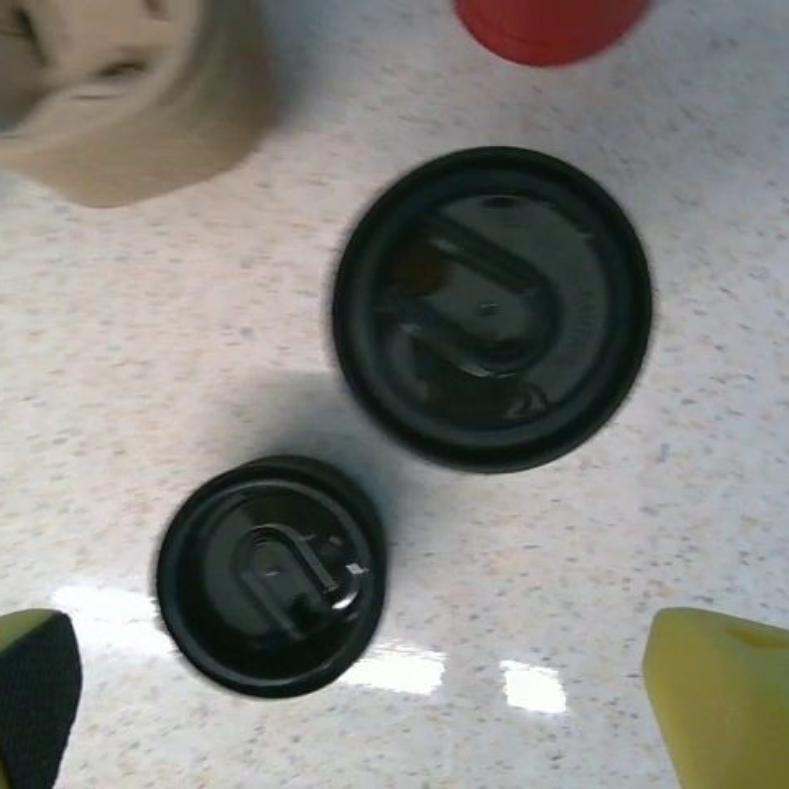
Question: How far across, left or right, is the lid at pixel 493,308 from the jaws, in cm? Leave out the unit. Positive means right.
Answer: 3.6

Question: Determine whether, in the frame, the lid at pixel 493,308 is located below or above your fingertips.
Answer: above

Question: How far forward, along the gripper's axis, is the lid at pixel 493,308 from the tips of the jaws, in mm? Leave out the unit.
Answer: 92

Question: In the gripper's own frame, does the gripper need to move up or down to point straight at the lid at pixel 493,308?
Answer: up

